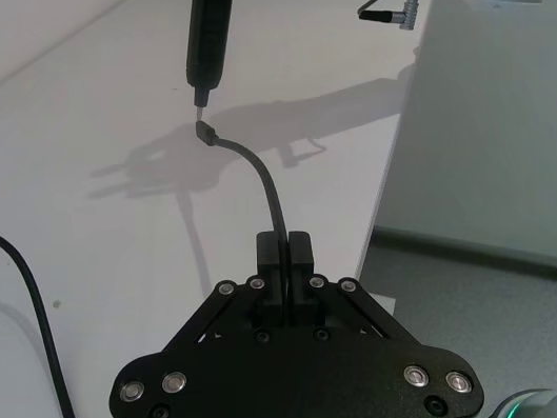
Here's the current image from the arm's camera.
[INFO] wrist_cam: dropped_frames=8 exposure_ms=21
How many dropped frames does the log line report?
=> The log line reports 8 dropped frames.
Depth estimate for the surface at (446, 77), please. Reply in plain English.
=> Looks like 758 mm.
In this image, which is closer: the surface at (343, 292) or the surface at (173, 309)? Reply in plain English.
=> The surface at (343, 292) sits closer.
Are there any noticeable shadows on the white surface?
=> Yes, soft grey shadows are cast across the white surface.
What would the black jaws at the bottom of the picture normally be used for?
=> Gripping and holding things
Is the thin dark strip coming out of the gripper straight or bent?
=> Bent in a curve
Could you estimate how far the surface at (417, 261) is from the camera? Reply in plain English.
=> I'd estimate 1045 mm.
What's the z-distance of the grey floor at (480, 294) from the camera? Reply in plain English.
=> Close to 963 mm.
